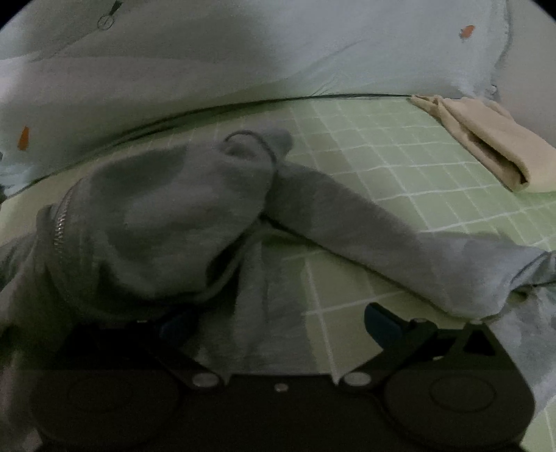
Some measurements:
Comparing the pale quilt @ (243,59) and pixel (436,82), the smaller distance from the camera belongs to the pale quilt @ (243,59).
Measured from the camera, the closer of pixel (120,57) and pixel (393,84) is pixel (120,57).
The distance between the lens and pixel (269,310) is 0.16 m.
The range from the camera to pixel (242,188) is 0.14 m.
Between pixel (120,57) and pixel (393,84), the distance is 0.43 m.
The distance between the lens and pixel (137,122) is 0.35 m.
